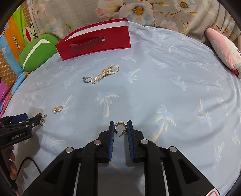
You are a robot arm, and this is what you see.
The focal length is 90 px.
1. Estimate the distance between the camera and pixel <54, 128>.
5.2 inches
2. Next: pixel <136, 72> or pixel <115, 96>, which is closer to the camera?
pixel <115, 96>
3. For this image, determine the depth of pixel <81, 94>.
7.0 inches
4. Is pixel <92, 96> at less than 3 inches from the camera? Return a boolean.
false
5. what is distance between pixel <115, 96> and pixel <127, 133>
2.8 inches
6. What's the camera's distance to pixel <127, 133>?
4.4 inches
